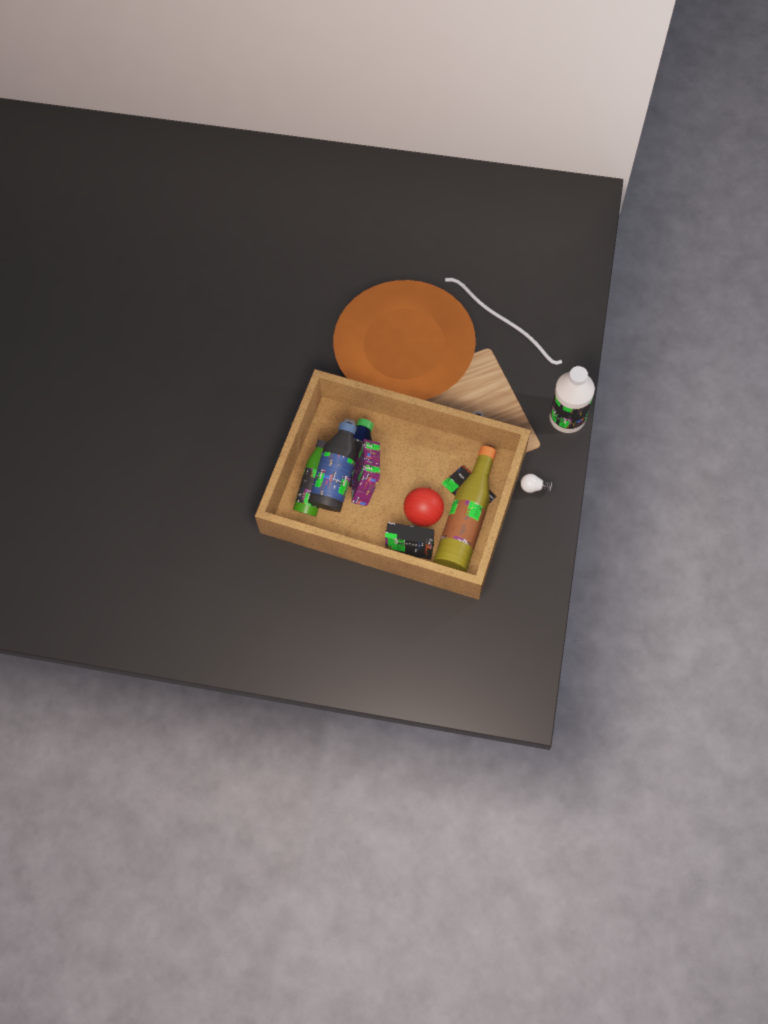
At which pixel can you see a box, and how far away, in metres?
(410,540), 1.951 metres

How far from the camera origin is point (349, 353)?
7.123 feet

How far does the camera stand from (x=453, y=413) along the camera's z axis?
2.05 metres

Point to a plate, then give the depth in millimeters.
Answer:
(405, 339), 2189 millimeters

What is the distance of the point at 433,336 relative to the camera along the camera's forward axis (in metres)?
2.19

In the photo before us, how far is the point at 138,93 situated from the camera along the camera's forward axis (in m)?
2.36

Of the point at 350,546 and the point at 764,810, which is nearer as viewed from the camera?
the point at 350,546

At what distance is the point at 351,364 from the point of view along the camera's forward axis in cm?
216.1

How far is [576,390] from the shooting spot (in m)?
2.00

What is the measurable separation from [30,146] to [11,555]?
0.90 m

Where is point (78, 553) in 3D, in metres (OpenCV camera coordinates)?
(-0.535, 0.073, 2.040)

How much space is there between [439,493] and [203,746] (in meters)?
0.97

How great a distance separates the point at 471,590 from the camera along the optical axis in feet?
6.43

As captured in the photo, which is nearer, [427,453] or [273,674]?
[273,674]

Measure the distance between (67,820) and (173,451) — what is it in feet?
3.27

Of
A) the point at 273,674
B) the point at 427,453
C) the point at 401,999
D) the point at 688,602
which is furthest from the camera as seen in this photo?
the point at 688,602

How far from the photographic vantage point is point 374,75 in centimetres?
219.3

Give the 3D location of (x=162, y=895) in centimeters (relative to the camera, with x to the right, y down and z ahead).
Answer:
(-48.3, 83.7, 254.3)

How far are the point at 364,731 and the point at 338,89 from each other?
1.39 metres
